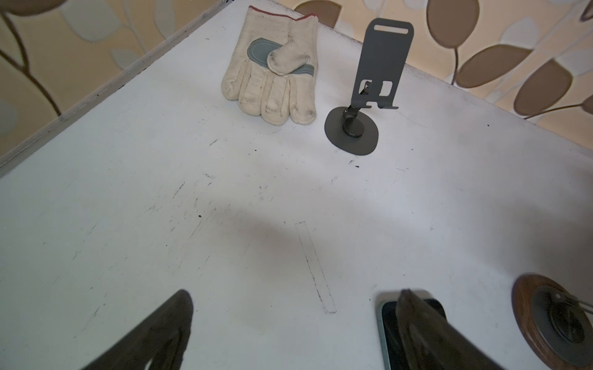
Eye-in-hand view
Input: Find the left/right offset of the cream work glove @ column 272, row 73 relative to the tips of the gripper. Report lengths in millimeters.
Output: 34 mm to the left
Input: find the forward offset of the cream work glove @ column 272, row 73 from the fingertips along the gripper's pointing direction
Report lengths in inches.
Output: roughly 11.3 in
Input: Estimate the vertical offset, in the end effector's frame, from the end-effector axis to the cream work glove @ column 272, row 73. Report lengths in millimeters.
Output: 87 mm up
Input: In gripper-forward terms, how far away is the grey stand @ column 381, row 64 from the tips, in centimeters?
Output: roughly 20.7 cm
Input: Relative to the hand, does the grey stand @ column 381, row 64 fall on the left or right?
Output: right
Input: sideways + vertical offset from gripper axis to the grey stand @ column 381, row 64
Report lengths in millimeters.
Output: 99 mm to the right / 96 mm up
